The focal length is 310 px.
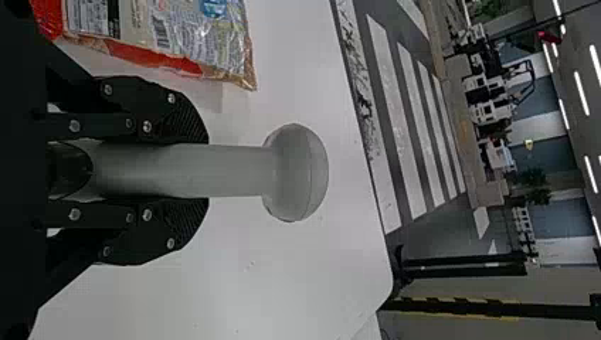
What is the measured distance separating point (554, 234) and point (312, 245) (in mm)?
14786

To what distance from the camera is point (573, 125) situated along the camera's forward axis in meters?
10.010

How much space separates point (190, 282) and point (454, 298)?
2.350 m

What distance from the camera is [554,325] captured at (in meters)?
1.745

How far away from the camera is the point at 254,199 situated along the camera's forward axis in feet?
1.273

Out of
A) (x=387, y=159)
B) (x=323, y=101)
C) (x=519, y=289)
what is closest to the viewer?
(x=323, y=101)

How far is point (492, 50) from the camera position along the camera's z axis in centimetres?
847.9

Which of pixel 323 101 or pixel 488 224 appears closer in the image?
pixel 323 101

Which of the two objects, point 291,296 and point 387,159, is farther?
point 387,159

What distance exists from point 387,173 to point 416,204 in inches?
27.93

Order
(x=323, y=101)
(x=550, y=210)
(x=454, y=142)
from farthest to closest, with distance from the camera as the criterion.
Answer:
(x=550, y=210) → (x=454, y=142) → (x=323, y=101)

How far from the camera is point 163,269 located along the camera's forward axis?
0.280 m

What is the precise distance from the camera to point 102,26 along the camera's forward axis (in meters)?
0.245

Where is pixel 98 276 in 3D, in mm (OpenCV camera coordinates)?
(-162, 85, 239)

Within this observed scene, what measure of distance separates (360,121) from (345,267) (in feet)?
7.075

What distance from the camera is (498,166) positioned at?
789.7 cm

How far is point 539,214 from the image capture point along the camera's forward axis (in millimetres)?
11869

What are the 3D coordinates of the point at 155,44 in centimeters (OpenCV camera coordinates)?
(-13.7, -11.3, 27.8)

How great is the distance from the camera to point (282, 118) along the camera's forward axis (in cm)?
47.0

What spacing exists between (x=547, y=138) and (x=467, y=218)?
936.8 centimetres

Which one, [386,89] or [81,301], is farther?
[386,89]

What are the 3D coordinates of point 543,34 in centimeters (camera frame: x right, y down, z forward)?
(402.1, -226.6, 515.1)

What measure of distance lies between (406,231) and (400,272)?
0.669 metres
